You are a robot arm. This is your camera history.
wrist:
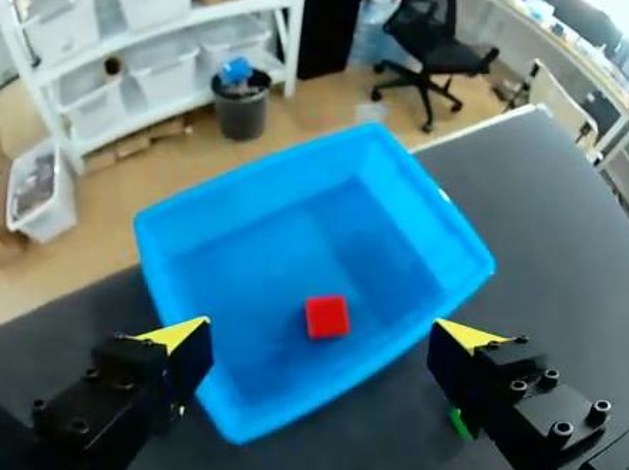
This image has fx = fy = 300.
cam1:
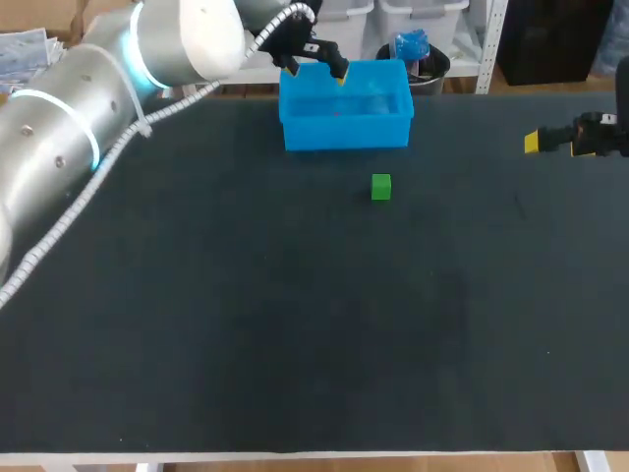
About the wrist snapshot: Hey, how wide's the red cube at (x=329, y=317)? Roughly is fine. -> About 33 millimetres
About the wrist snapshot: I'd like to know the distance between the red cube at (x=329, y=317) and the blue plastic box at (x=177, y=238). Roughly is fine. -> About 136 millimetres
